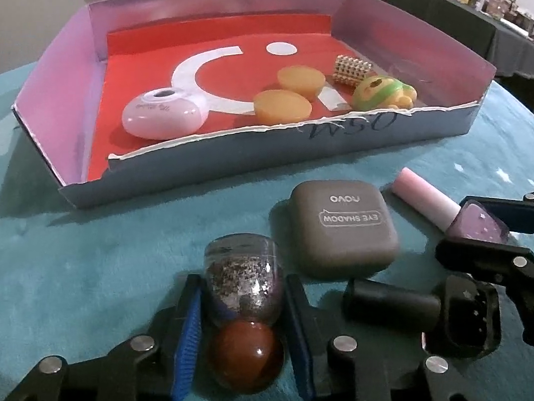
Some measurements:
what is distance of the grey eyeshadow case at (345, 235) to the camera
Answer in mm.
Roughly 125 mm from the viewpoint.

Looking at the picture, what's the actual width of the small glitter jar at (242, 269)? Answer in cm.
It measures about 2.7 cm.

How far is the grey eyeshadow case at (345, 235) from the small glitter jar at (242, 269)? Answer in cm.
Straight line: 4.9 cm.

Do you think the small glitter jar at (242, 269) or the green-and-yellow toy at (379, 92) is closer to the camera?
The closer one is the small glitter jar.

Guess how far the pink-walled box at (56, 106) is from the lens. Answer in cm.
The camera is 14.6 cm from the pink-walled box at (56, 106).

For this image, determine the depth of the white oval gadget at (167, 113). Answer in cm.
That's 16.5 cm.

